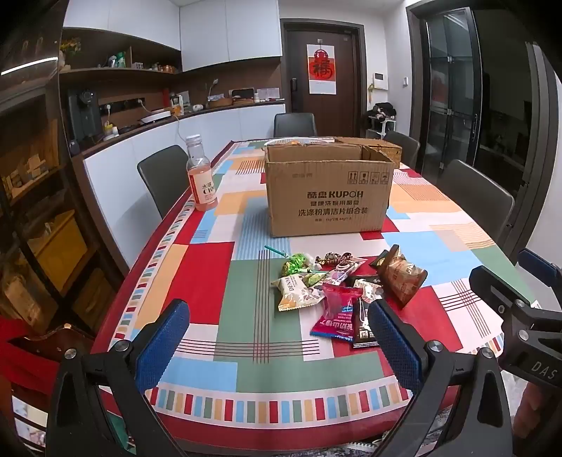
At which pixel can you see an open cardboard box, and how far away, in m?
[328,192], 0.359 m

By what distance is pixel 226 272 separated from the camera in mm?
352

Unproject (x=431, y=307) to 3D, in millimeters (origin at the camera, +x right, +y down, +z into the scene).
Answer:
(232, 104, 255)

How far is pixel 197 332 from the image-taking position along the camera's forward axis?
260 millimetres

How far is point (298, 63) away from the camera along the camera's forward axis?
6.184 feet

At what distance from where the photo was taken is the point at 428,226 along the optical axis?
0.422 m

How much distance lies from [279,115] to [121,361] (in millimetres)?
2030

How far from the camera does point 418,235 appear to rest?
0.398 meters

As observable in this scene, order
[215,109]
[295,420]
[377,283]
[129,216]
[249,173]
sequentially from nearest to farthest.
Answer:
[295,420], [377,283], [249,173], [129,216], [215,109]

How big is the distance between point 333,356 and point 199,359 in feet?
0.538

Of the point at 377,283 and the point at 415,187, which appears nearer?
the point at 377,283

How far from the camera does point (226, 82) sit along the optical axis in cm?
186.5

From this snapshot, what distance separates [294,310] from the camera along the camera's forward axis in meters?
0.285

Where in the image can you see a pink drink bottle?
(201, 176)

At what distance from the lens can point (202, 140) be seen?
6.554ft

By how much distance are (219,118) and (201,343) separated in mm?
2181

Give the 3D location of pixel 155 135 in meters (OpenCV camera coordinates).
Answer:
(-0.815, -0.692, 1.150)

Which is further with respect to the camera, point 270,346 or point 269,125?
point 269,125

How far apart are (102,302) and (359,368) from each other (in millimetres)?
1277
